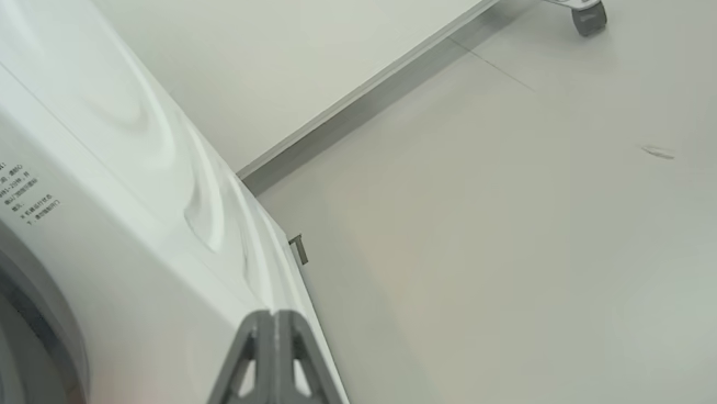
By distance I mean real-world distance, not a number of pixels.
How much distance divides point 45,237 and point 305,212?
63.1cm

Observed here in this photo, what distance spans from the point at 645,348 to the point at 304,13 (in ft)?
2.231

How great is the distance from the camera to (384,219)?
0.842 meters

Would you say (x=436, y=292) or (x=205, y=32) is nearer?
(x=436, y=292)

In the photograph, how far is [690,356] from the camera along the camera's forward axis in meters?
0.498

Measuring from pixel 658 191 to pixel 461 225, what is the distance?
215 millimetres

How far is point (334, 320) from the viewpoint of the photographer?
730mm

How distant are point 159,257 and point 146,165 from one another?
0.122 metres

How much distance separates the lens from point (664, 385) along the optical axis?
19.16 inches

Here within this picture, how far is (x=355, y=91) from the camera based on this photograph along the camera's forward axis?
1012mm

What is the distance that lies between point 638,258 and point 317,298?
0.392 metres

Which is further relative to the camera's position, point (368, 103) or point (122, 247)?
point (368, 103)

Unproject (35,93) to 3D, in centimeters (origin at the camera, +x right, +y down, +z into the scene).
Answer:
(-21.7, -7.6, 35.0)

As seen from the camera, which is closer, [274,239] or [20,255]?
[20,255]

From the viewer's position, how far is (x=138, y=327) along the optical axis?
0.393 metres

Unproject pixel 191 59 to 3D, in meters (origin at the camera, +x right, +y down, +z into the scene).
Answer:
(-0.269, -0.228, 0.889)

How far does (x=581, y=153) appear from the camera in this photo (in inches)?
29.73

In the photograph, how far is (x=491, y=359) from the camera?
0.579 m

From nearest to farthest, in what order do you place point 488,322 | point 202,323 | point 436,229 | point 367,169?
point 202,323, point 488,322, point 436,229, point 367,169

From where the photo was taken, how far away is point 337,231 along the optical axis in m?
0.877

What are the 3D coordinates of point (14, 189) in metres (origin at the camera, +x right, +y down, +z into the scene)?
(-0.219, -0.013, 0.321)

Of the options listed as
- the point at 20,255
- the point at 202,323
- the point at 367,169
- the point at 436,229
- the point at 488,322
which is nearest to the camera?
the point at 20,255

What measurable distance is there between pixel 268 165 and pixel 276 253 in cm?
41.1
